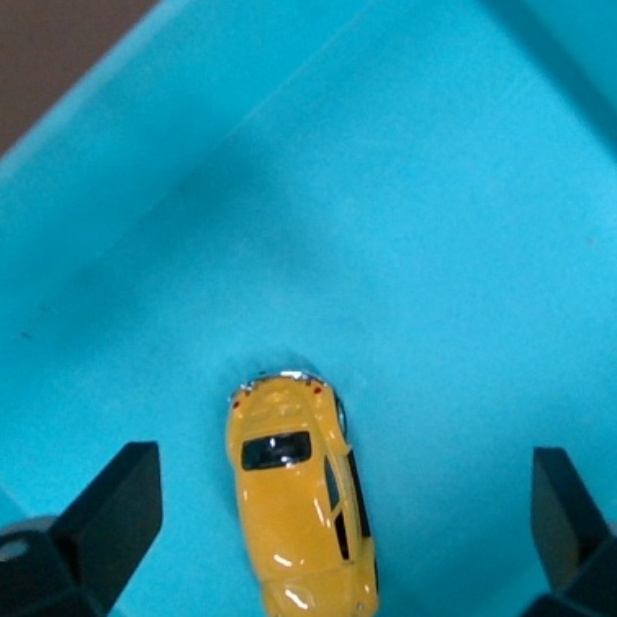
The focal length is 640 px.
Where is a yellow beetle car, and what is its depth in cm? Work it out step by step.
Location: (300, 501)
Opposite edges: (239, 515), (359, 487)
Size in pixels = √((359 − 239)² + (515 − 487)²) = 123 px
Physical size ≈ 4.7 cm
Depth = focal length × physical size ÷ size in pixels = 640 × 4.7 ÷ 123 = 24.5 cm
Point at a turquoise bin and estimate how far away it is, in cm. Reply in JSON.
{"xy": [460, 144], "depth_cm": 24.9}
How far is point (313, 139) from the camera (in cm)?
25.0
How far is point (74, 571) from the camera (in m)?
0.110
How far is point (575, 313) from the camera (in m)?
0.255
